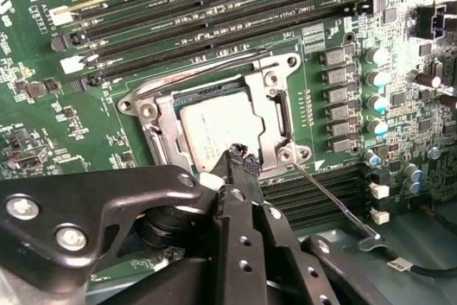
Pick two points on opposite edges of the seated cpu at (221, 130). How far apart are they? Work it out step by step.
Real size ≈ 4.2 cm
Edges: (188, 141), (259, 118)
Apparent size = √((259 − 188)² + (141 − 118)²) = 75 px
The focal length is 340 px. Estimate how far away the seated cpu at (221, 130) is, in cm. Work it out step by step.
Distance from the camera = focal length × real size / apparent size = 340 × 4.2 / 75 = 19.0 cm
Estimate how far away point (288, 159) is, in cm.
20.6
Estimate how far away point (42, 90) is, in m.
0.18
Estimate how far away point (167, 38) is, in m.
0.17
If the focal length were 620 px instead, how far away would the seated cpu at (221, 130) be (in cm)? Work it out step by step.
Distance from the camera = focal length × real size / apparent size = 620 × 4.2 / 75 = 34.7 cm
